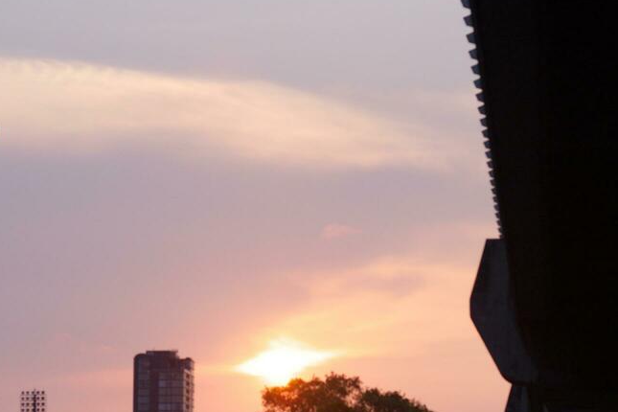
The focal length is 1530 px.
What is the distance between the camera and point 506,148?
22.0 m

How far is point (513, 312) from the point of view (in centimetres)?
3755

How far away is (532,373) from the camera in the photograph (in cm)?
4338

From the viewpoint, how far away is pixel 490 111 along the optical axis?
2017cm

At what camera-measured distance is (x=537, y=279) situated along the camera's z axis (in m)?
31.8
